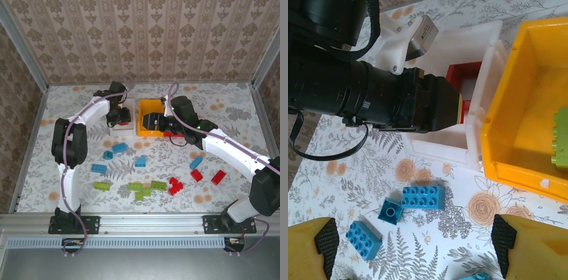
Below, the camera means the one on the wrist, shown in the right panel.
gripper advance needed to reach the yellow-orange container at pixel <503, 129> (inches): 6.8
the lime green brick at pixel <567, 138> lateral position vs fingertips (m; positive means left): -0.159
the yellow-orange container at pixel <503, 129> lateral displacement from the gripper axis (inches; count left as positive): -4.2
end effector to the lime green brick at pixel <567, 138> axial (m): 0.140
